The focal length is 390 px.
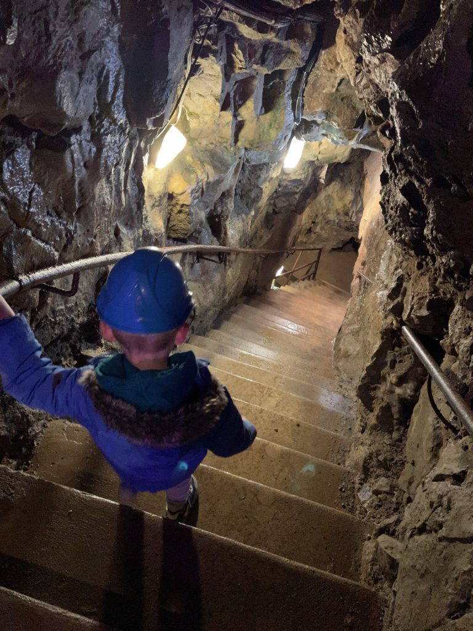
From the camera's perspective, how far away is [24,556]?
74.7 inches

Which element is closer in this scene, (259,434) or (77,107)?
(77,107)

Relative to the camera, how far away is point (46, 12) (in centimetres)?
217

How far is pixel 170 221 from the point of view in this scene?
540cm

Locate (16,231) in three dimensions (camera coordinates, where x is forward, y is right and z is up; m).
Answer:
(2.37, -1.35, 0.51)

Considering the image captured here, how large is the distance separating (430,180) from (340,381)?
3578mm

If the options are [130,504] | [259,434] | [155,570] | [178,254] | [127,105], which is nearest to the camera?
[155,570]

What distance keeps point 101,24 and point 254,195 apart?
16.9 feet

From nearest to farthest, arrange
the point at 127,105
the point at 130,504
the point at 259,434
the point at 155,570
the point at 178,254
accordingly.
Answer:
the point at 155,570, the point at 130,504, the point at 127,105, the point at 259,434, the point at 178,254

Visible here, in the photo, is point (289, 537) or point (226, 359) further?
point (226, 359)

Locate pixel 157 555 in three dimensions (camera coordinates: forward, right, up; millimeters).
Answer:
(1969, -403, -1221)

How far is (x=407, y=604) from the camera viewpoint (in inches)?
71.1

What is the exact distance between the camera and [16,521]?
6.61 feet

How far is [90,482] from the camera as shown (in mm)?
2662

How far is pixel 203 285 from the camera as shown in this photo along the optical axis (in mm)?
6387

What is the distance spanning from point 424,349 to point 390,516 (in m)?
1.30

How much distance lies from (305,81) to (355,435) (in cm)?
495

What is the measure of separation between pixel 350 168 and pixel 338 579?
39.6ft

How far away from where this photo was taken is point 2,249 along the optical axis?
2.27 m

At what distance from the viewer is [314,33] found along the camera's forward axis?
493 cm

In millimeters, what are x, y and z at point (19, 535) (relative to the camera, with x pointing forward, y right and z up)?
(1965, -1102, -1115)

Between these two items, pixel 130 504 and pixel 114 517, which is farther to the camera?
pixel 130 504

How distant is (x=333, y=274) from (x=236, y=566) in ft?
46.4
